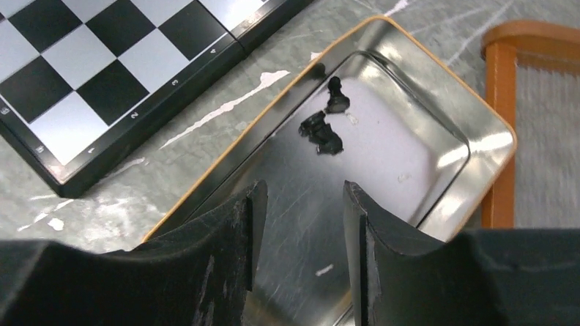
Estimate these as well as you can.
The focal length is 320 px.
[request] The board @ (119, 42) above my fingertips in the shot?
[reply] Yes
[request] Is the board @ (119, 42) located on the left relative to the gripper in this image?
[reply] Yes
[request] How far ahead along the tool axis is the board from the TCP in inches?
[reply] 3.9 inches
